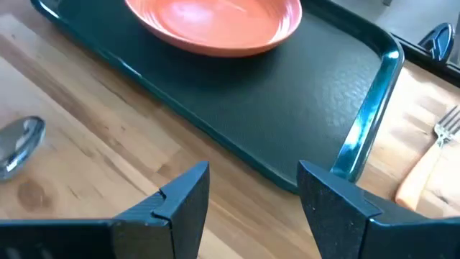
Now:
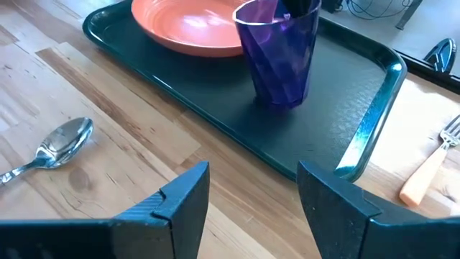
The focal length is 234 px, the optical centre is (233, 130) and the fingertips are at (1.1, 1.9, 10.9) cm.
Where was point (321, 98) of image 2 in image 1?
[313, 89]
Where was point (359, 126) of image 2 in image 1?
[354, 121]
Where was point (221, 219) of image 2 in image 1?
[208, 237]
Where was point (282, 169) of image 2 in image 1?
[271, 173]
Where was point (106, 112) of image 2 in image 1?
[64, 107]
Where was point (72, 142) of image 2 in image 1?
[20, 148]
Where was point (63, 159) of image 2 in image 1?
[8, 169]
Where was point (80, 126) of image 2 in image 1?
[29, 127]
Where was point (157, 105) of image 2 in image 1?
[127, 97]
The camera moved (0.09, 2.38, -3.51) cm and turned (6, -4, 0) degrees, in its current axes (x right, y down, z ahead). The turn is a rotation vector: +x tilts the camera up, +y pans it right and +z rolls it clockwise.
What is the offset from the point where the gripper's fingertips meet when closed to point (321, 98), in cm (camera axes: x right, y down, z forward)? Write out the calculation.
In image 1: (313, 89)
Lens distortion: small
Corrected for the turn = (313, 89) rotated by (-6, 4, 0) degrees = (331, 113)
Shift in y = 113 − 98 = 15 px
Pixels from centre = 113 − 130 = -17 px
Depth = (focal length × move down − pixels from centre × move ahead) ÷ shift = (234 × 2.38 − (-17) × (-3.51)) ÷ 15 = (556.92 − 59.67) ÷ 15 = 497.25 ÷ 15 = 33.1 cm
Right of the camera = (x − centre x) × depth ÷ focal length = (321 − 233) × 33.1 ÷ 234 = 12.4 cm
Down from the camera = (y − centre y) × depth ÷ focal length = (98 − 130) × 33.1 ÷ 234 = -4.5 cm
From the fingertips = (right, down, depth) − fingertips = (12.4, -4.5, 33.1) − (1.1, 1.9, 10.9) = (11.3, -6.4, 22.2) cm
Is that point where the fingertips would close? no
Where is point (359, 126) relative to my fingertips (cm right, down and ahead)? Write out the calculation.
In image 1: (354, 121)
Lens distortion: small
Corrected for the turn = (354, 121) rotated by (-6, 4, 0) degrees = (376, 146)
Shift in y = 146 − 126 = 20 px
Pixels from centre = 146 − 130 = 16 px
Depth = (focal length × move down − pixels from centre × move ahead) ÷ shift = (234 × 2.38 − 16 × (-3.51)) ÷ 20 = (556.92 − (-56.16)) ÷ 20 = 613.08 ÷ 20 = 30.7 cm
Right of the camera = (x − centre x) × depth ÷ focal length = (359 − 233) × 30.7 ÷ 234 = 16.5 cm
Down from the camera = (y − centre y) × depth ÷ focal length = (126 − 130) × 30.7 ÷ 234 = -0.5 cm
From the fingertips = (right, down, depth) − fingertips = (16.5, -0.5, 30.7) − (1.1, 1.9, 10.9) = (15.4, -2.4, 19.8) cm
Is that point where the fingertips would close? no
